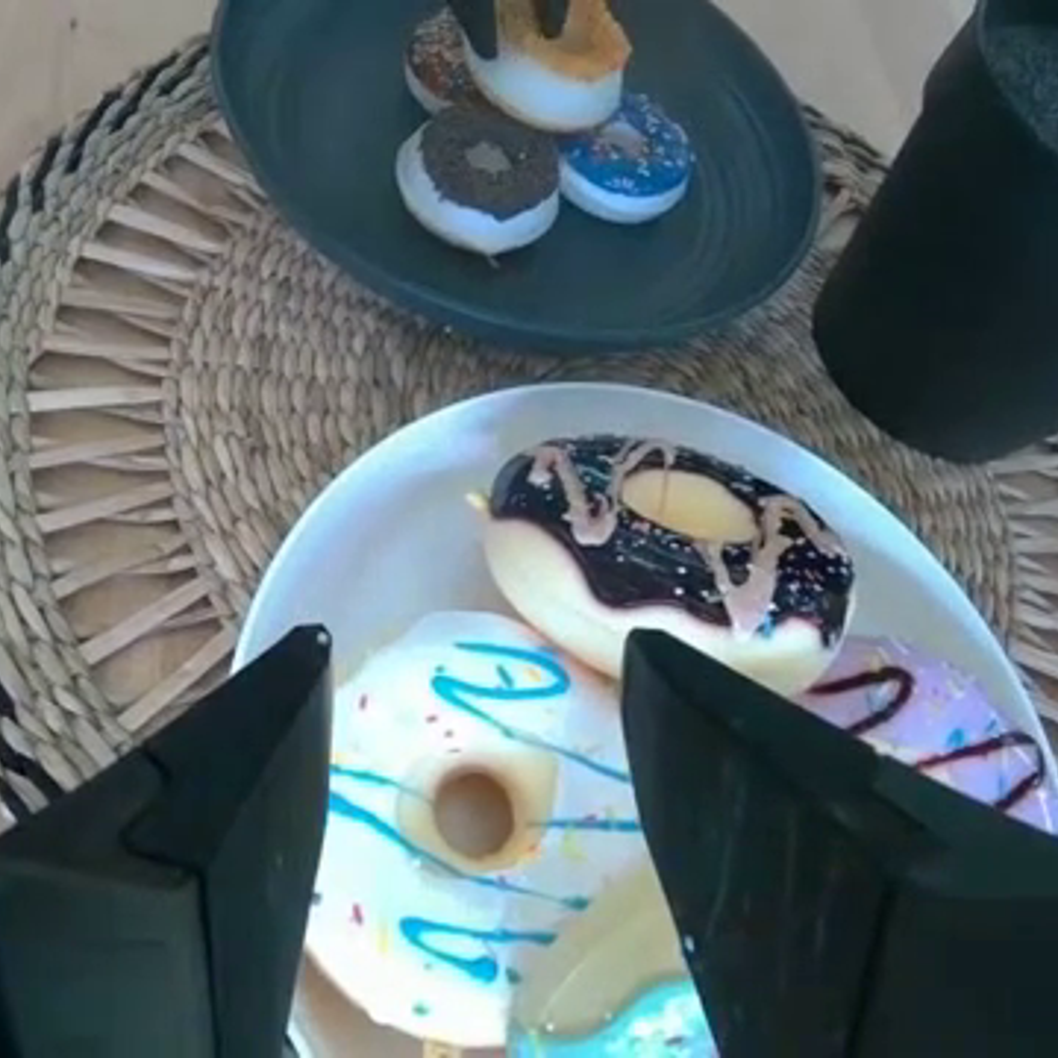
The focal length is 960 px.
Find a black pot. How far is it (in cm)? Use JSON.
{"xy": [1018, 318], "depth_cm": 24.6}
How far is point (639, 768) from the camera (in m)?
0.11
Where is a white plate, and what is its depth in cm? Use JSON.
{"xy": [377, 562], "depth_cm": 23.1}
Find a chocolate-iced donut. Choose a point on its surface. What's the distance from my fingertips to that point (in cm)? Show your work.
Where the fingertips would meet: at (492, 689), depth ≈ 10.9 cm
Chocolate-iced donut: at (645, 539), depth ≈ 18.9 cm
Forward = object depth - fingertip depth = 18.9 - 10.9 = 8.0 cm
Right of the fingertips ≈ 3.8 cm
Down from the fingertips ≈ -1.6 cm
Distance = sqrt(forward^2 + right^2 + down^2) = sqrt(8.0^2 + 3.8^2 + (-1.6)^2) = 9.0 cm
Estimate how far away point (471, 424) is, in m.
0.24
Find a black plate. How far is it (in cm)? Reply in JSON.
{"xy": [612, 283], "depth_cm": 29.0}
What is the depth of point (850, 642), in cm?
22.1
